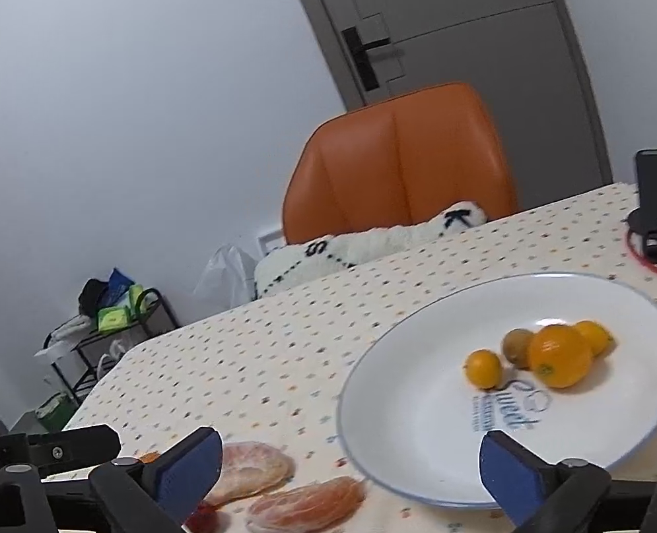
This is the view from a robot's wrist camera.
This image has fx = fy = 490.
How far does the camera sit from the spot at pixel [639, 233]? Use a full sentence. The spot at pixel [639, 233] sits 0.397m from the camera.
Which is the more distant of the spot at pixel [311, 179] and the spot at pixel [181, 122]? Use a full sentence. Between the spot at pixel [311, 179] and the spot at pixel [181, 122], the greater distance from the camera belongs to the spot at pixel [181, 122].
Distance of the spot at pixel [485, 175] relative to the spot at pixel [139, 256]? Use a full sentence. The spot at pixel [485, 175] lies at a distance from the spot at pixel [139, 256] of about 1.648m.
